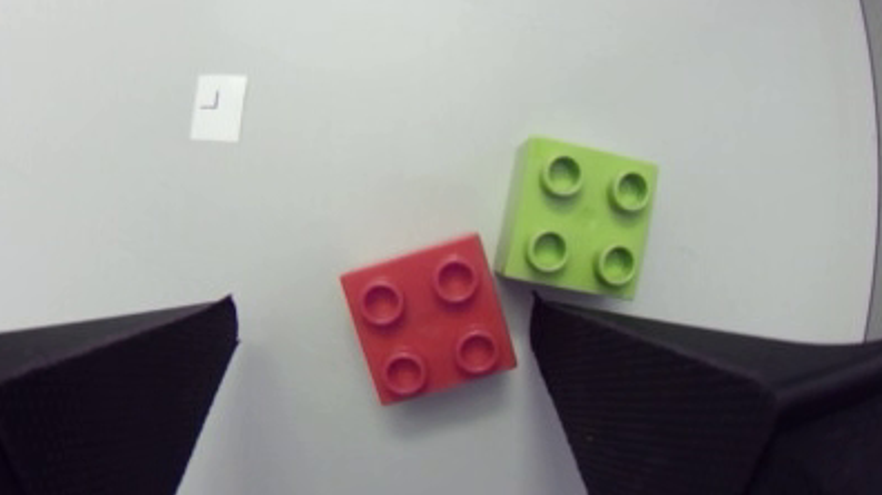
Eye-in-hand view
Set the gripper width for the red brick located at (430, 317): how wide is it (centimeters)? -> 3.1 centimeters
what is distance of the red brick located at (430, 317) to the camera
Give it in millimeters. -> 104 millimeters
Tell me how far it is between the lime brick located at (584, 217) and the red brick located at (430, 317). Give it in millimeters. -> 39 millimeters
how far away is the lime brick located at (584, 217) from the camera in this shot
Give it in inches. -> 4.0 inches
